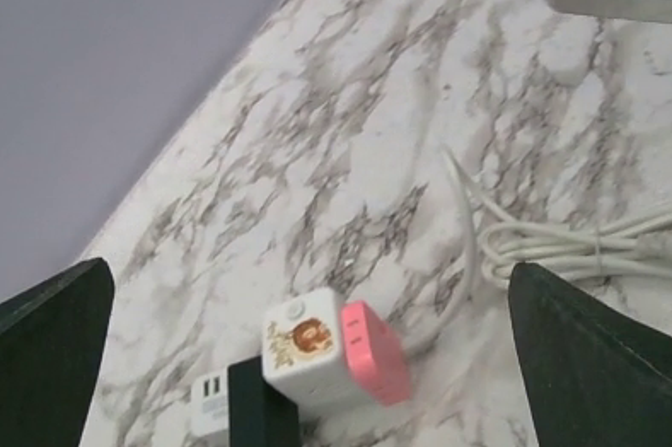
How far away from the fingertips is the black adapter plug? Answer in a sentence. The Euclidean distance from the gripper fingertips to the black adapter plug is 31.4cm.
